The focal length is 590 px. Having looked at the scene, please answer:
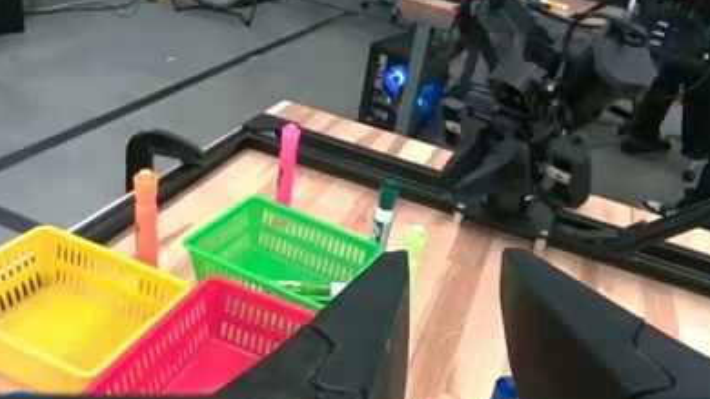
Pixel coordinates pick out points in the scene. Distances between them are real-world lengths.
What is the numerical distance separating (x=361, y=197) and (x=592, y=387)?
27.50 inches

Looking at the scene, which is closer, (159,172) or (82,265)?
(82,265)

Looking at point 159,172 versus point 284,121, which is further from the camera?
point 284,121

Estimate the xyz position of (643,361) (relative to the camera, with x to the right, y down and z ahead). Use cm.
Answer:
(3.2, 1.8, 6.3)

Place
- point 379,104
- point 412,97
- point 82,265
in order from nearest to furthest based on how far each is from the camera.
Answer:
point 82,265
point 412,97
point 379,104

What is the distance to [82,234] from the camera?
1.942 ft

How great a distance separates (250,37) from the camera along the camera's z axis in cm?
394.6

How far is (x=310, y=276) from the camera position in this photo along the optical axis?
608mm

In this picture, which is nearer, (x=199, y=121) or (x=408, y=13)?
(x=408, y=13)

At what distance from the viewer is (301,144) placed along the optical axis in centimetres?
83.9

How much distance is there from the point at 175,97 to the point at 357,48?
1.544 m

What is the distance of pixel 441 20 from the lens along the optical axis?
6.256 feet

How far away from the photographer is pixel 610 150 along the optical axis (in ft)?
9.998

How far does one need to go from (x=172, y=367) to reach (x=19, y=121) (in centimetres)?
245.8

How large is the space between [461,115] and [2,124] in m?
2.438

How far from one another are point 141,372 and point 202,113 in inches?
99.21

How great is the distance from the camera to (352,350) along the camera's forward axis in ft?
0.224

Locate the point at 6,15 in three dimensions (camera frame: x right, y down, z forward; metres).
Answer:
(-1.872, -0.996, 3.290)

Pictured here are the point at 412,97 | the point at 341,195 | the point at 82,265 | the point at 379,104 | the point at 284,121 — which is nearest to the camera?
the point at 82,265

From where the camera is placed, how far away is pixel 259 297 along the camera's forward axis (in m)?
0.489

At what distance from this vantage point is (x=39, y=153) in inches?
92.08

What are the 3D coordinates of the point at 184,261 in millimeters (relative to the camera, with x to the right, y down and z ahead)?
(-167, 61, 602)

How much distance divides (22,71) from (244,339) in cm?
297.7
